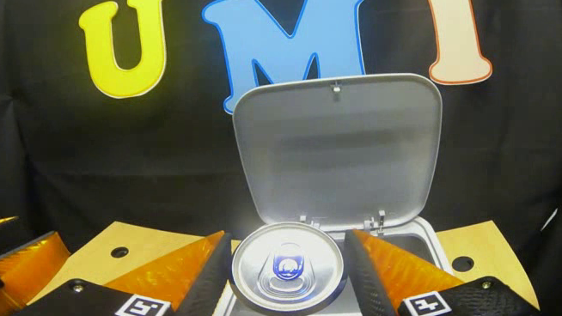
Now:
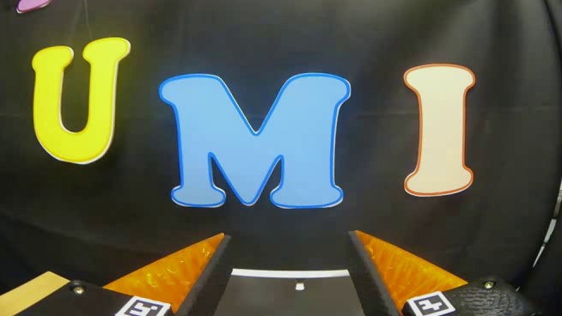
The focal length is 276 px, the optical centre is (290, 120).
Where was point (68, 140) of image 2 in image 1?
[125, 77]
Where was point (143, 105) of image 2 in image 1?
[188, 33]
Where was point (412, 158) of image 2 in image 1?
[431, 49]
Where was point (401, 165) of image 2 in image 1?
[423, 55]
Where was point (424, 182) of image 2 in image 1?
[447, 71]
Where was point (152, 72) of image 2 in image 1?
[191, 4]
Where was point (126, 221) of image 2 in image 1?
[184, 139]
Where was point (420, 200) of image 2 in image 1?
[446, 90]
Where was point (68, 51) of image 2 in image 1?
[112, 5]
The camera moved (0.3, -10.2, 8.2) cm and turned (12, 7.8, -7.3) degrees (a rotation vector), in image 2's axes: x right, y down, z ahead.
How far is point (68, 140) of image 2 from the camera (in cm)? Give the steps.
In image 1: (125, 77)
Lens distortion: too large to triangulate
Depth by eye ≈ 43.0 cm
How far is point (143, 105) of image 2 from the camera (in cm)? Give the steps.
In image 1: (188, 33)
Lens distortion: too large to triangulate
Depth by eye ≈ 46.8 cm
